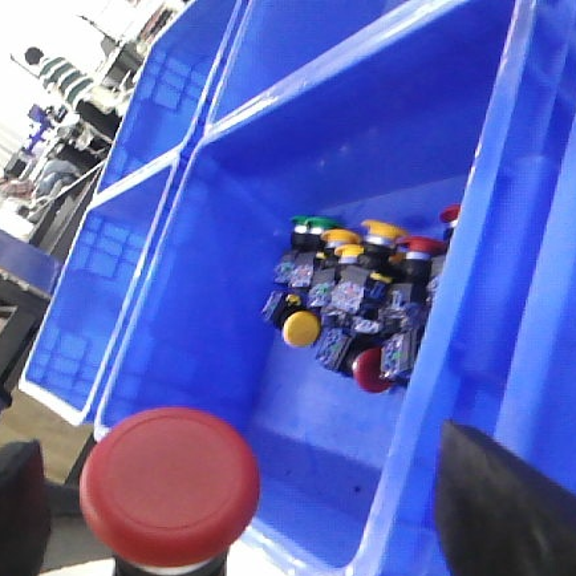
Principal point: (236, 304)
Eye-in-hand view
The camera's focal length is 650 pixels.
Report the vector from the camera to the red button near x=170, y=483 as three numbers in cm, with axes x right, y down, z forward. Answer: [-1.4, 3.9, 14.3]
